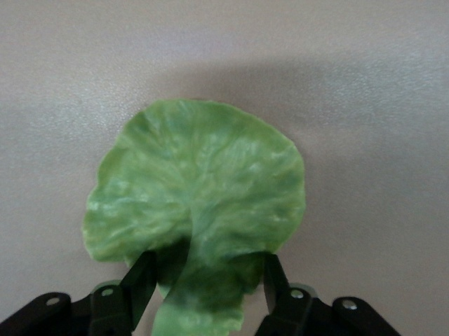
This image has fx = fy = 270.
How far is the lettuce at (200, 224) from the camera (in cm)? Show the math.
True size ≈ 9.4 cm
Endpoints: (100, 167), (262, 259)
Apparent size = √((262 - 100)² + (259 - 167)²) = 186 px
Depth = focal length · true size / apparent size = 270 · 9.4 / 186 = 13.6 cm
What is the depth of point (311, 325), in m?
0.103
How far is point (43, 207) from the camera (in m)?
0.146
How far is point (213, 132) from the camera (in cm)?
12.9
